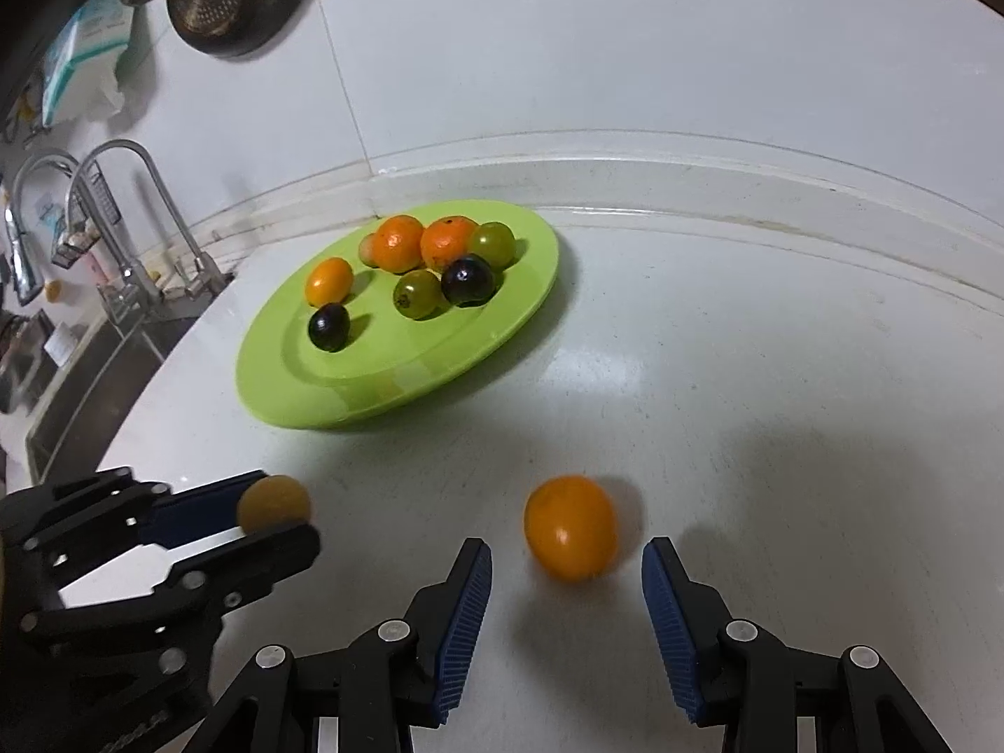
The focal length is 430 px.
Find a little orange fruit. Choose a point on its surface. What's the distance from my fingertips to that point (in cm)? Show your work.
Where the fingertips would meet: at (569, 551), depth ≈ 12.9 cm
Little orange fruit: at (571, 536), depth ≈ 12.7 cm
Forward = object depth - fingertip depth = 12.7 - 12.9 = -0.2 cm
Right of the fingertips ≈ 0.1 cm
Down from the fingertips ≈ -0.5 cm
Total distance = √(forward² + right² + down²) = √((-0.2)² + 0.1² + (-0.5)²) = 0.5 cm
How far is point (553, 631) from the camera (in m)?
0.134
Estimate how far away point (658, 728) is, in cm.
11.1
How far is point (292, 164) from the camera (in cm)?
31.6
